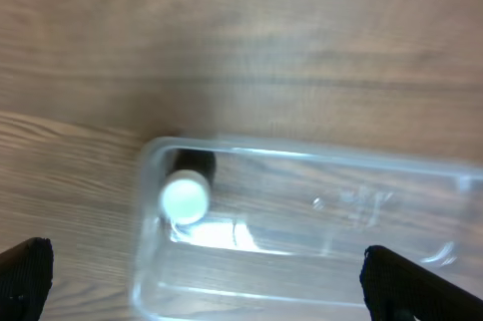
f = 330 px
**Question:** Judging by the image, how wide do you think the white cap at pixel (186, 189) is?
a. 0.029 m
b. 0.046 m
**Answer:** a

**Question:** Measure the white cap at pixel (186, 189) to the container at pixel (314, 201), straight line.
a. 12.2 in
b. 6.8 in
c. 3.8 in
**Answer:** b

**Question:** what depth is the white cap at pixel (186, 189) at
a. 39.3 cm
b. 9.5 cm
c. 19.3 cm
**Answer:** c

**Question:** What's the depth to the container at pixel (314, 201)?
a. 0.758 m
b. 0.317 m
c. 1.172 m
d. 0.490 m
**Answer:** b

